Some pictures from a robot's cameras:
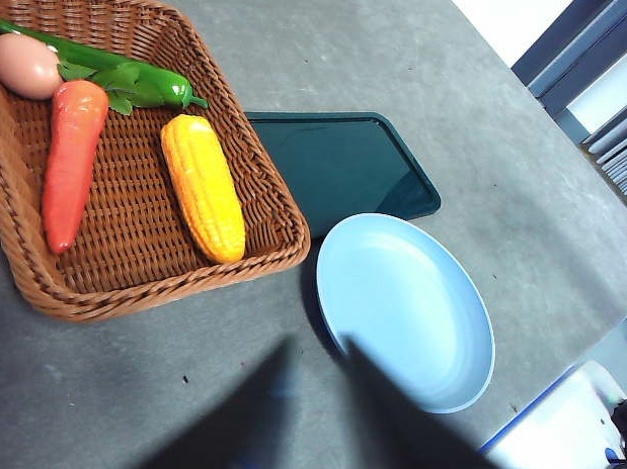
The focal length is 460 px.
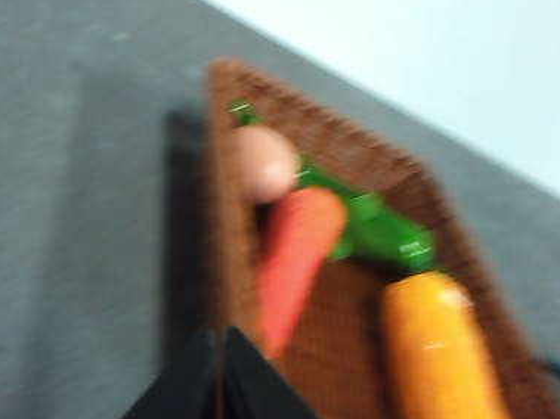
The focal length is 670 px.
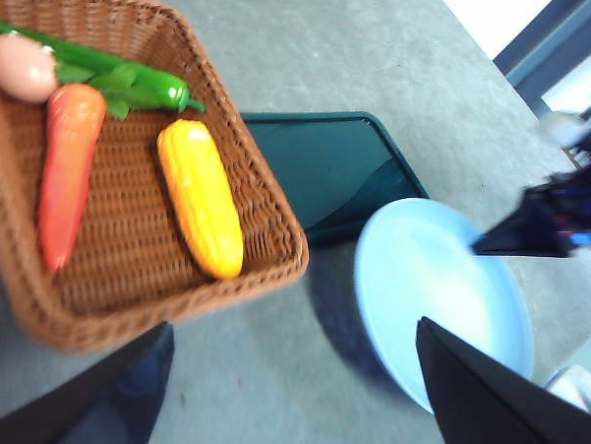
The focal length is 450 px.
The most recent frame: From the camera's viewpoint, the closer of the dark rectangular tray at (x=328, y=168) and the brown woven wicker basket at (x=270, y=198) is the brown woven wicker basket.
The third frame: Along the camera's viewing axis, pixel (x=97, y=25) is 40cm out.
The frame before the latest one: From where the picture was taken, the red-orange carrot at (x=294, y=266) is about 34cm away.
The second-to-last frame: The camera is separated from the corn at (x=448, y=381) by 33cm.
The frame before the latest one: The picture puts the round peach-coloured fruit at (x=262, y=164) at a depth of 40cm.
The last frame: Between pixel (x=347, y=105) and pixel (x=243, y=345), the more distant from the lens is pixel (x=347, y=105).
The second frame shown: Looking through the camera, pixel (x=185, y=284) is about 34cm away.
